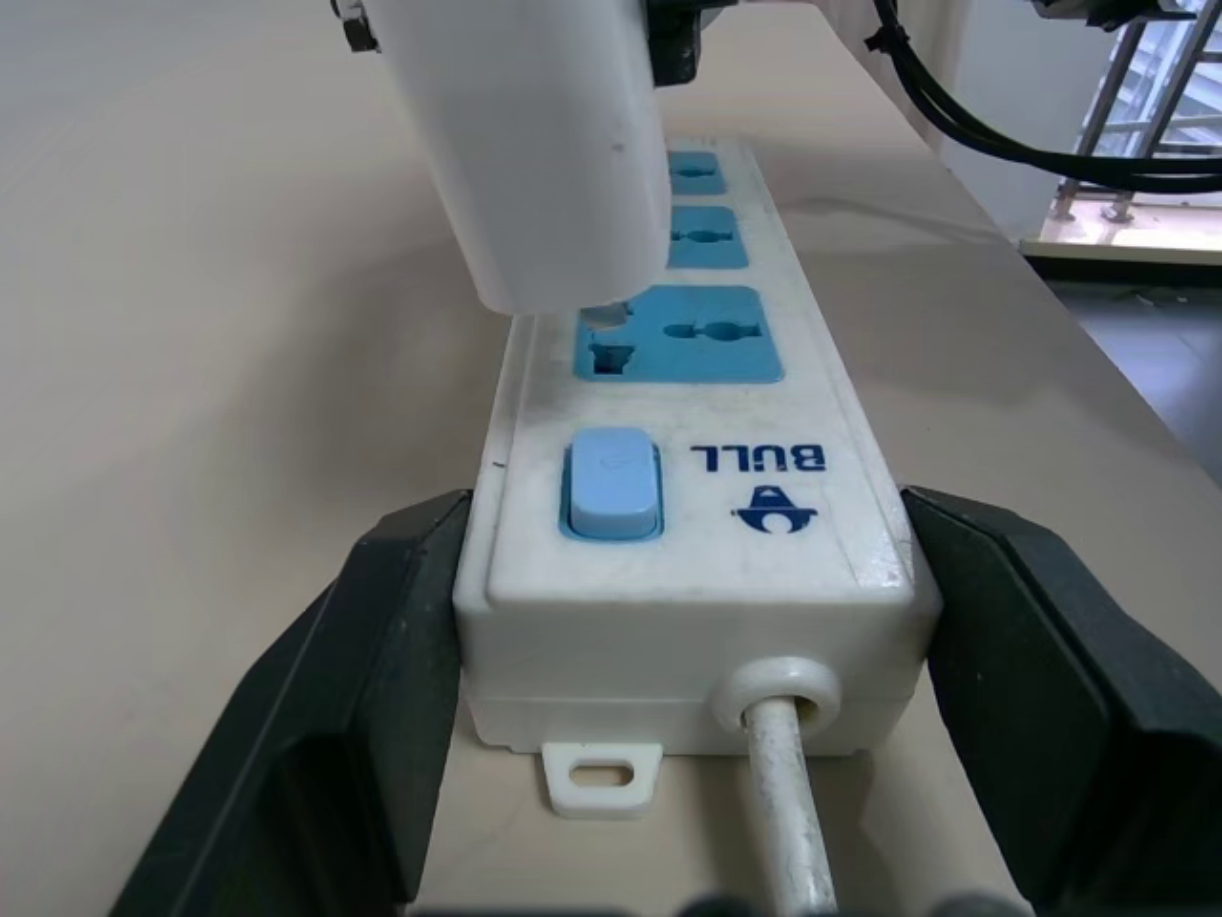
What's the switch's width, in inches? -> 0.5 inches.
